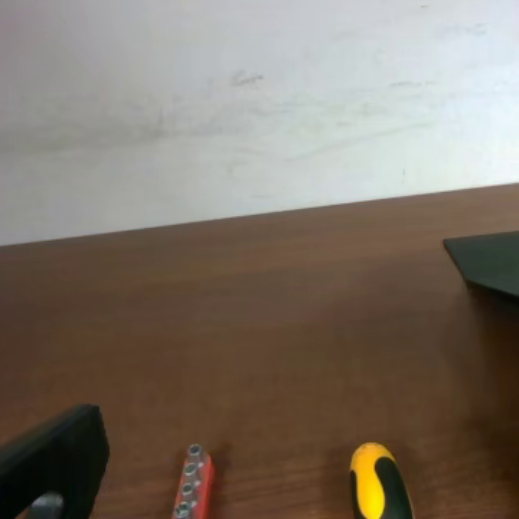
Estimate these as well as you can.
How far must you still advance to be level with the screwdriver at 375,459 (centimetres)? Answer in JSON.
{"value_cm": 10.9}
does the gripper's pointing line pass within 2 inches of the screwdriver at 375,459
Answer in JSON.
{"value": false}
